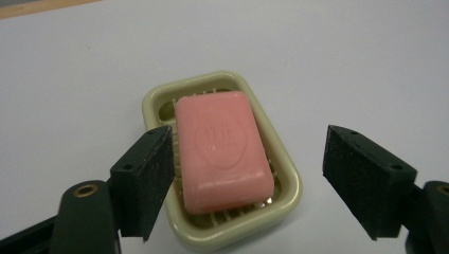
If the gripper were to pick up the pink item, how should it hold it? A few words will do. Gently by its sides; it may be slippery.
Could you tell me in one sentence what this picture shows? A pink bar of soap sits in a cream-coloured soap dish on a pale surface, with black gripper fingers on either side.
How far away from the viewer does the dish @ 288,175 sit in centimetres? 14.8
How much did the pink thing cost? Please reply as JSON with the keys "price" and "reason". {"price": null, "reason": "The photo doesn't show what it cost."}
